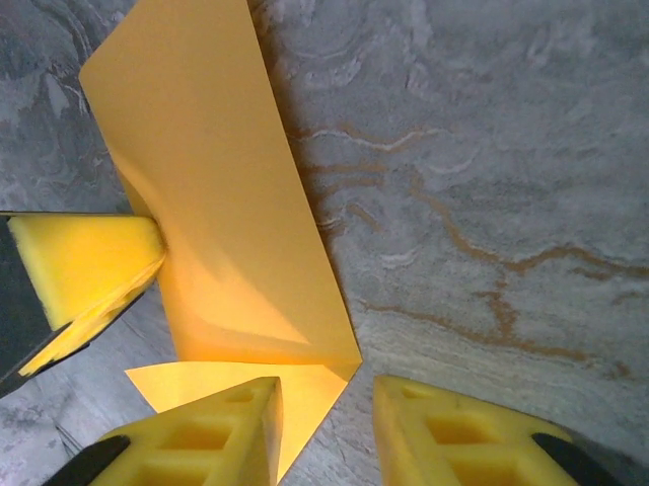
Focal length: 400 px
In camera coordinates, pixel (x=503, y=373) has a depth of 7.0 cm.
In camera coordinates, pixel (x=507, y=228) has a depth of 6.1 cm.
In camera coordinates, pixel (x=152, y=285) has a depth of 16.4 cm.
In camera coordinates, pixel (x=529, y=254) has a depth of 6.0 cm.
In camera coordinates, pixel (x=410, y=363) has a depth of 8.4 cm.
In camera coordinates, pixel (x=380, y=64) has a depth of 6.7 cm.
